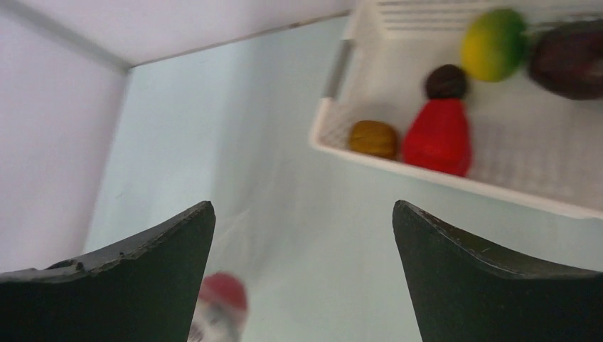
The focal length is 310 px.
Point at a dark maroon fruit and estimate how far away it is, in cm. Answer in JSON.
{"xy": [446, 85], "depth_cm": 34.6}
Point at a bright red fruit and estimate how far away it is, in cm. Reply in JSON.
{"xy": [436, 144], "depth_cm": 31.6}
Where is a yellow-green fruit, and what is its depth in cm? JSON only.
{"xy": [493, 53], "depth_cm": 31.4}
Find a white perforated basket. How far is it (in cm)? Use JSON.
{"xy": [537, 131], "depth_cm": 33.0}
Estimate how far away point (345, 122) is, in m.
0.413
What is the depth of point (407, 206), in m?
0.131
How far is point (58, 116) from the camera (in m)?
0.709
